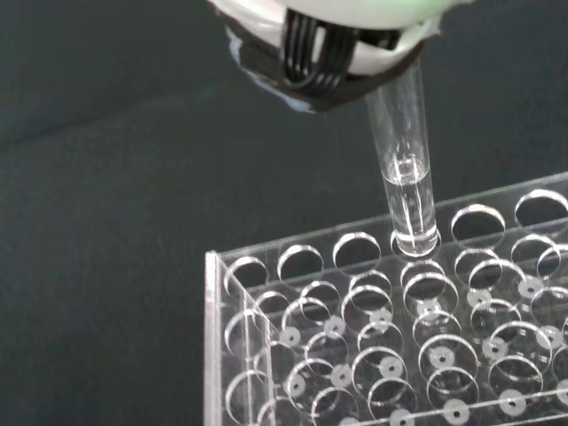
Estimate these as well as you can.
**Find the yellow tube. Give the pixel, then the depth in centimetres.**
I don't see a yellow tube.

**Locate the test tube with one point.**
(404, 169)

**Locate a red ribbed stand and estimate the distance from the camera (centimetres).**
I can't answer that: there isn't a red ribbed stand in the photo.

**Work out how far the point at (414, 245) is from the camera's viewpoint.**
20.7 centimeters or so.

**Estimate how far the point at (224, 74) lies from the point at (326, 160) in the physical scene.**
Just about 12.9 centimeters.

